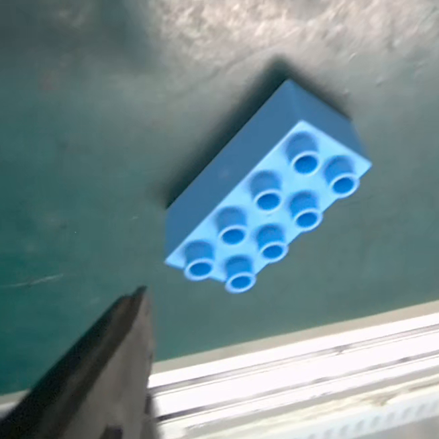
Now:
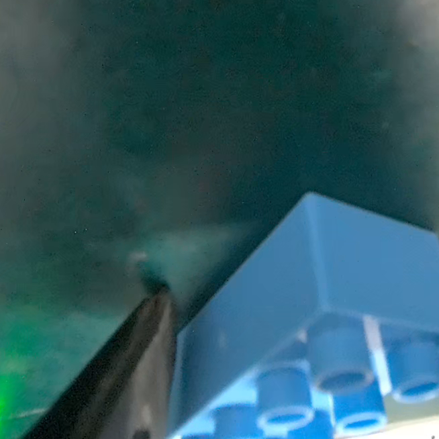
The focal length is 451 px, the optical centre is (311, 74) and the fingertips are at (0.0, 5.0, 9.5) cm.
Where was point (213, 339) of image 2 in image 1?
[218, 174]
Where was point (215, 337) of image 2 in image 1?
[220, 173]
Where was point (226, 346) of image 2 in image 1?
[228, 174]
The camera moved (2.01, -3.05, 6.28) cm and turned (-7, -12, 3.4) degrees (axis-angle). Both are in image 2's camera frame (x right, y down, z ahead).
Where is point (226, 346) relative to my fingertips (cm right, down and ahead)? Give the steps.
Match in image 1: (228, 174)
Lens distortion: small
Without the rotation = (228, 174) rotated by (7, 12, -3.4) degrees = (328, 118)
Parallax in y = 118 - 346 = -228 px
Pixels from centre = 118 - 74 = 44 px
Depth = (focal length * move down - pixels from centre * move ahead) / parallax = (451 * (-3.05) - 44 * 6.28) / (-228) = (-1375.55 - 276.32) / (-228) = -1651.87 / (-228) = 7.2 cm
Right of the camera: about -1.4 cm
Down from the camera: about 4.1 cm
From the fingertips = (right, down, depth) - fingertips = (-1.4, 4.1, 7.2) - (0.0, 5.0, 9.5) = (-1.4, -0.9, -2.3) cm
Between the fingers? no
